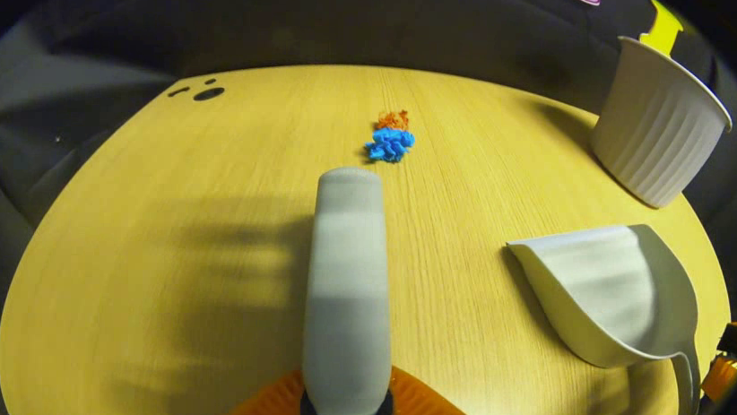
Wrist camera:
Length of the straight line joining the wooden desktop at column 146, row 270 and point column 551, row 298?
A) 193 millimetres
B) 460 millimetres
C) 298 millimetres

C) 298 millimetres

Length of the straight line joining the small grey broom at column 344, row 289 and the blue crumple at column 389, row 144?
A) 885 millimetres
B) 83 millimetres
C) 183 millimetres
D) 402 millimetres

C) 183 millimetres

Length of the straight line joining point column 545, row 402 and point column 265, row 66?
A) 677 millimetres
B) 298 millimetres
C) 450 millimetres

A) 677 millimetres

